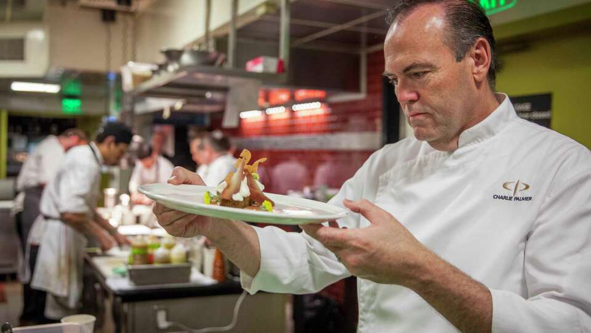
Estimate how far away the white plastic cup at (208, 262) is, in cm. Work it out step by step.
Edge pixels: (209, 248), (208, 277)
Real size ≈ 16.1 cm
Size in pixels = √((209 - 208)² + (277 - 248)²) = 29 px
Focal length ≈ 540 px
Depth = focal length × real size / size in pixels = 540 × 16.1 / 29 = 299.8 cm
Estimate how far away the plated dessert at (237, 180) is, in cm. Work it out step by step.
Edge pixels: (203, 201), (273, 201)
Real size ≈ 15.8 cm
Size in pixels = 273 - 203 = 70 px
Depth = focal length × real size / size in pixels = 540 × 15.8 / 70 = 121.9 cm
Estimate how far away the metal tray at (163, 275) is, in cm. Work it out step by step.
Edge pixels: (128, 275), (191, 273)
Real size ≈ 32.7 cm
Size in pixels = √((191 - 128)² + (275 - 273)²) = 63 px
Depth = focal length × real size / size in pixels = 540 × 32.7 / 63 = 280.3 cm
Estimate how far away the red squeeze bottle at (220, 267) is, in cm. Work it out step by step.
Edge pixels: (218, 249), (218, 281)
Real size ≈ 16.8 cm
Size in pixels = 281 - 249 = 32 px
Depth = focal length × real size / size in pixels = 540 × 16.8 / 32 = 283.5 cm
